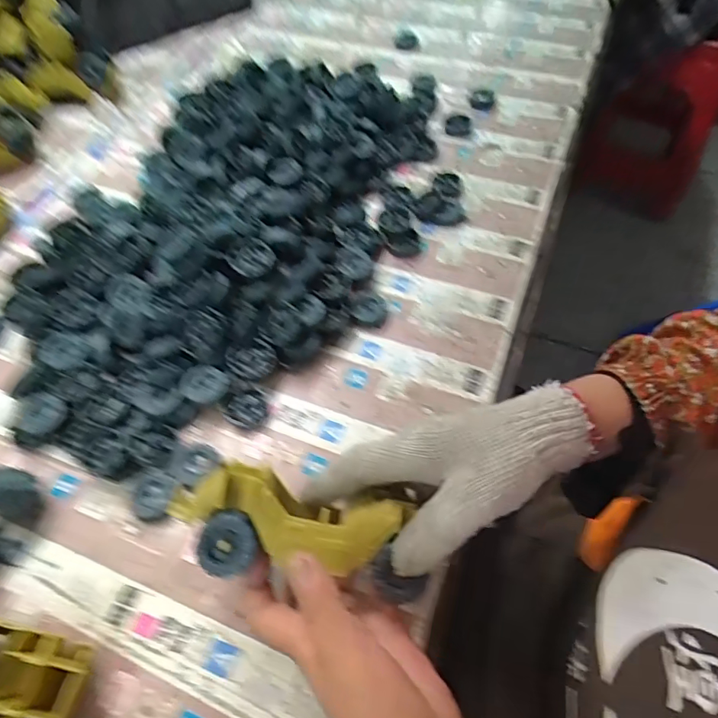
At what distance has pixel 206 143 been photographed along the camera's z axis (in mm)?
582

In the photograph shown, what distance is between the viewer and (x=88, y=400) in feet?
1.451

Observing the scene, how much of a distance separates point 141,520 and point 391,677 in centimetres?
24.5

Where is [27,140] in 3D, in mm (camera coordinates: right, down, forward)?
(-424, -279, 642)

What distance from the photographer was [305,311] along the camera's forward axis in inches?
18.86

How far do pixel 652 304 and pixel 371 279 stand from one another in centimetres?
122.4

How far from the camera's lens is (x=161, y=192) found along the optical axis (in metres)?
0.585

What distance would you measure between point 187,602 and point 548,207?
22.04 inches

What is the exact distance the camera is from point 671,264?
142.8 centimetres

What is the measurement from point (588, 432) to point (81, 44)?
81.5 cm

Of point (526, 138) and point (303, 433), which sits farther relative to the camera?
point (526, 138)

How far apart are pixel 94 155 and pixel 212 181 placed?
0.232 metres

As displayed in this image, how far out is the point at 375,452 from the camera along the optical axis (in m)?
0.324

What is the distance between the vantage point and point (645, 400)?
1.073ft

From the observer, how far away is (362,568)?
0.311 meters

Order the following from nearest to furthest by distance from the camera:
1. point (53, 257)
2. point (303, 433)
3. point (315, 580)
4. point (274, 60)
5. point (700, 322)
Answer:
point (315, 580), point (700, 322), point (303, 433), point (53, 257), point (274, 60)

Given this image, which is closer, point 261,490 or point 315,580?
point 315,580

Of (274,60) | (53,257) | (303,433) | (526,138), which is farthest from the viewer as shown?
(274,60)

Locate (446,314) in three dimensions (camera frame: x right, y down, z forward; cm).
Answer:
(9.1, -4.6, 51.4)

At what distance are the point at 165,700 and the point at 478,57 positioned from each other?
0.828 m

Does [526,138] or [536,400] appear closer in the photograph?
[536,400]

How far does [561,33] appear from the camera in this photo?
0.746 metres

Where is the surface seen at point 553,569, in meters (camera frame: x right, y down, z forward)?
(0.168, 0.182, 0.426)
